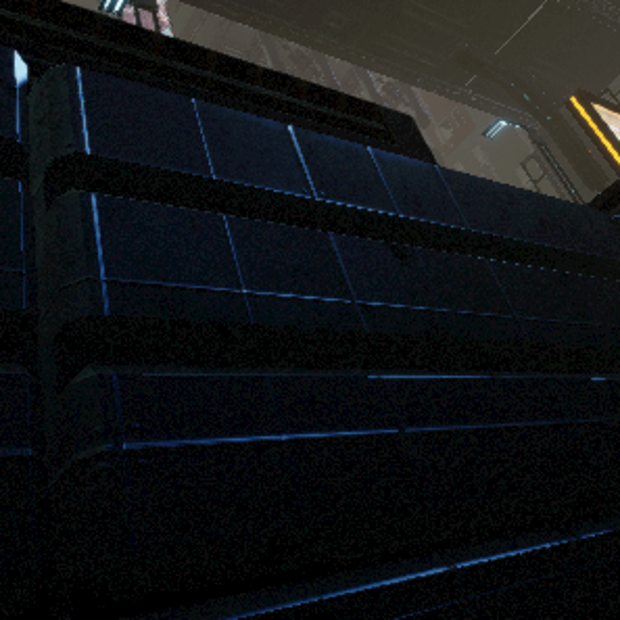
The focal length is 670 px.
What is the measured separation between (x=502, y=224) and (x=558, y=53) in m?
19.2

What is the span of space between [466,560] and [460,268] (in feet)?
6.58

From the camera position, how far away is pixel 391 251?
4358 millimetres

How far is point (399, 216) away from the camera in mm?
4661

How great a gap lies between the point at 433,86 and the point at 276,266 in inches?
816

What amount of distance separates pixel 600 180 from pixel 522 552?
18.5 metres

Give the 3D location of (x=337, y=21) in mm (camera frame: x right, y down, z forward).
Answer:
(783, -8123, 17756)

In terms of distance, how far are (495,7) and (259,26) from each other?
281 inches

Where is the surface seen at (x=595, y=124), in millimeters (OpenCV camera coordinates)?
(6574, -4316, 15118)

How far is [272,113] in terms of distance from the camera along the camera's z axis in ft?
18.0

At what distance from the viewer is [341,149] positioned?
4711 mm

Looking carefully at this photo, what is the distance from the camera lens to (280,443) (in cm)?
306

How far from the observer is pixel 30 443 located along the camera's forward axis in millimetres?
2427

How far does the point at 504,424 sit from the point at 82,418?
96.1 inches

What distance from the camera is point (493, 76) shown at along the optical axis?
20.2 m

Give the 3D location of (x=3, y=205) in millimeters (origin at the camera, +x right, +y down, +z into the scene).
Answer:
(-1341, -460, 2829)

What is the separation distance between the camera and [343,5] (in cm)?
1730

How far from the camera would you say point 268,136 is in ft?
14.0

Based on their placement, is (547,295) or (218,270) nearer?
(218,270)
